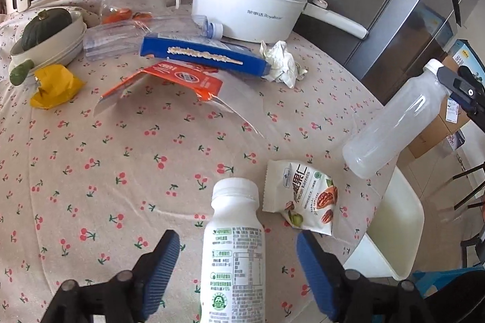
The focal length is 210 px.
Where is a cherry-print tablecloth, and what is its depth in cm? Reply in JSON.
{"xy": [76, 170], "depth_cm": 17.1}
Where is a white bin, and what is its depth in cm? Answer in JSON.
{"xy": [392, 231], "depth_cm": 41.6}
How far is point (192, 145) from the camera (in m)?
0.22
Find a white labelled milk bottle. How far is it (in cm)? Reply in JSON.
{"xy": [233, 272], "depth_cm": 12.7}
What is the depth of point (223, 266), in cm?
12.9
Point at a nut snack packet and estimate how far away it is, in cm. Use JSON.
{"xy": [300, 201], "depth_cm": 20.7}
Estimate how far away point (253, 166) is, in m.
0.23
